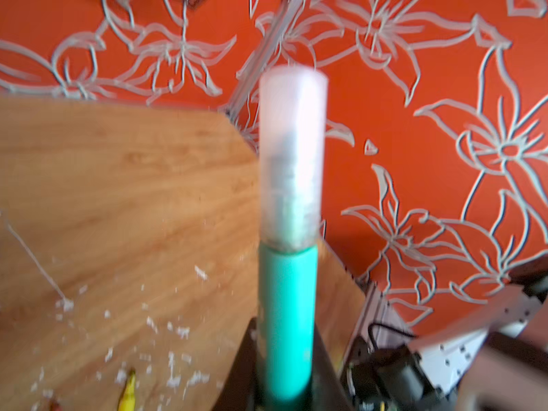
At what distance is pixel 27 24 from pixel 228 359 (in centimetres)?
59.1

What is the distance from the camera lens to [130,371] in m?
0.286

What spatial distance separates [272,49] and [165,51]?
0.330 metres

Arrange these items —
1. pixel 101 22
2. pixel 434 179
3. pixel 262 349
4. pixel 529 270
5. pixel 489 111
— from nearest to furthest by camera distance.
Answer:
pixel 262 349
pixel 529 270
pixel 101 22
pixel 489 111
pixel 434 179

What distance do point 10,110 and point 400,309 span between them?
0.971 m

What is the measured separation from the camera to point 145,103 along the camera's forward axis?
0.604 m

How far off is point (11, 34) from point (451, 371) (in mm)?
841

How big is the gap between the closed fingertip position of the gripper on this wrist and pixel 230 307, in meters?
0.339

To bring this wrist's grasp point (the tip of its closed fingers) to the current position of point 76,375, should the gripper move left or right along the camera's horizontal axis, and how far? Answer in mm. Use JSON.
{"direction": "left", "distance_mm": 216}

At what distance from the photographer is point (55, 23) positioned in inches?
15.30

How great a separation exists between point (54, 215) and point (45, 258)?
62mm

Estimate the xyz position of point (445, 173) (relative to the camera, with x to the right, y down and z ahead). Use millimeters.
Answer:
(418, -73, 555)

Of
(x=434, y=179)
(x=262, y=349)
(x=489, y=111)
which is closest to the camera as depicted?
(x=262, y=349)

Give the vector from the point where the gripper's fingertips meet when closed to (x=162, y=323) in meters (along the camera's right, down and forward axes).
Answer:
(-0.158, 0.108, 0.238)

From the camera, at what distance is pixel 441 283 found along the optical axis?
2.029ft

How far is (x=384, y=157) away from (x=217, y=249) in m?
0.486

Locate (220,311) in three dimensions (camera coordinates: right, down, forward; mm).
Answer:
(-89, 165, 391)

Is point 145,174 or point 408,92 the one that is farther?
point 408,92

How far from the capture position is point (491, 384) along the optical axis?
0.100 metres

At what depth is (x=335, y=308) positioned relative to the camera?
1.821 feet

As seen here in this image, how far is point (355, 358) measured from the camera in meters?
0.488

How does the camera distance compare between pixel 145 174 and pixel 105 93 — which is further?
pixel 105 93

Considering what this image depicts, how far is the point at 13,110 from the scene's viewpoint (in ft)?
1.246

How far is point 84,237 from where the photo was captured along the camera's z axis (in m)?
0.337

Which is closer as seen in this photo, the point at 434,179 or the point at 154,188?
the point at 154,188

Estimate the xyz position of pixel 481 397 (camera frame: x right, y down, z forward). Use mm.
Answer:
(92, 80, 104)

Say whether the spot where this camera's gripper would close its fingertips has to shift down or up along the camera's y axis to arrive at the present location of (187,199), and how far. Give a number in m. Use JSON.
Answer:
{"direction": "up", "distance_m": 0.061}
